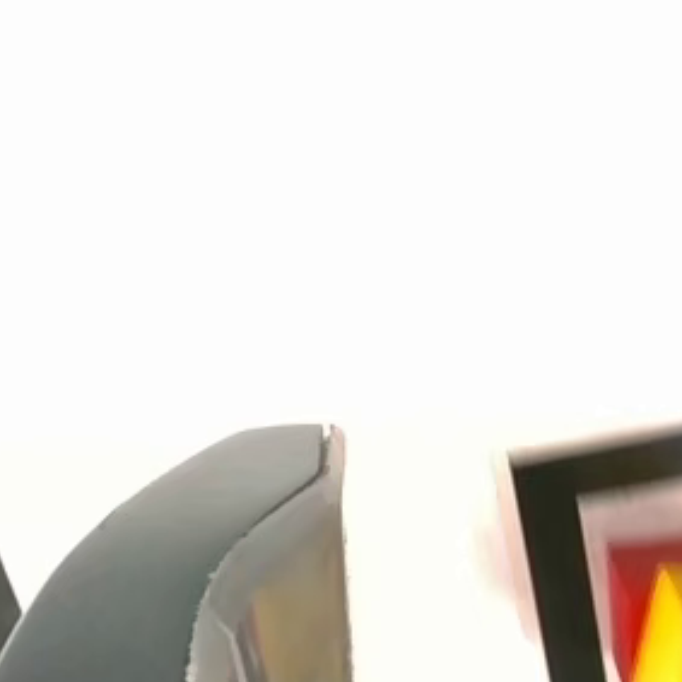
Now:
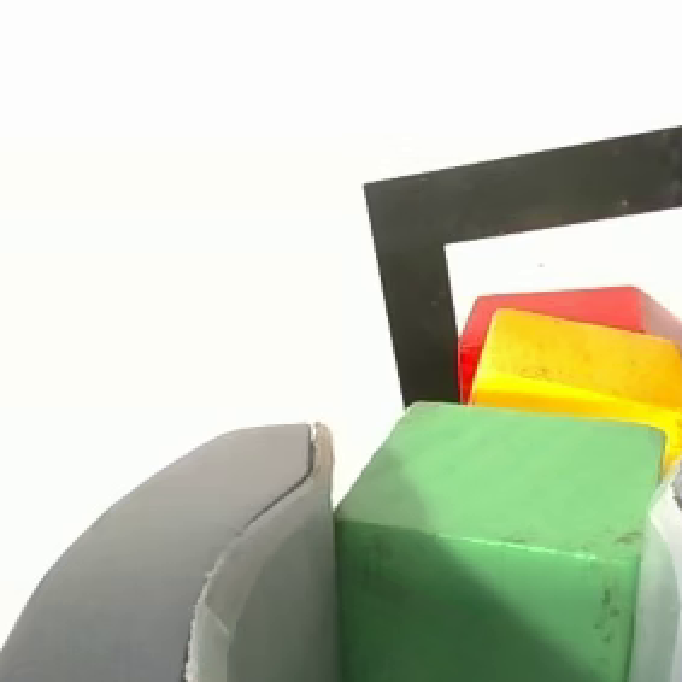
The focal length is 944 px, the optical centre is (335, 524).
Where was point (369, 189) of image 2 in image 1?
[513, 458]
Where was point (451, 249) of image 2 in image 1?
[581, 499]
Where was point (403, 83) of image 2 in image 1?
[543, 381]
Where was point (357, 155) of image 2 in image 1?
[504, 436]
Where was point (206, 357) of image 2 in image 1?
[362, 603]
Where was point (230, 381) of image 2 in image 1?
[384, 622]
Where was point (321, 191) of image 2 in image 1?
[472, 465]
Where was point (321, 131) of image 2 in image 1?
[473, 419]
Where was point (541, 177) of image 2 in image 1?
[658, 448]
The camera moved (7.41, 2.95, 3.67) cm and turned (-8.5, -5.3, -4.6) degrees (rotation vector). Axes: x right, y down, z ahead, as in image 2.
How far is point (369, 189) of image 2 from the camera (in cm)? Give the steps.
Same point in image 1: (513, 458)
Lens distortion: small
With the camera's turn undone = (513, 458) rotated by (8.5, 5.3, 4.6) degrees = (621, 331)
Shift in x = 621 - 369 = 252 px
Pixels from centre = 621 - 335 = 286 px
Depth = (focal length · move right - pixels from centre · move ahead) / shift = (944 · 7.41 - 286 · 3.67) / 252 = (6995.04 - 1049.62) / 252 = 5945.42 / 252 = 23.6 cm
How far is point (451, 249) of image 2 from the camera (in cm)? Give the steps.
Same point in image 1: (581, 499)
Lens distortion: small
With the camera's turn undone = (581, 499) rotated by (8.5, 5.3, 4.6) degrees = (688, 379)
Shift in x = 688 - 451 = 237 px
Pixels from centre = 688 - 335 = 353 px
Depth = (focal length · move right - pixels from centre · move ahead) / shift = (944 · 7.41 - 353 · 3.67) / 237 = (6995.04 - 1295.51) / 237 = 5699.53 / 237 = 24.0 cm
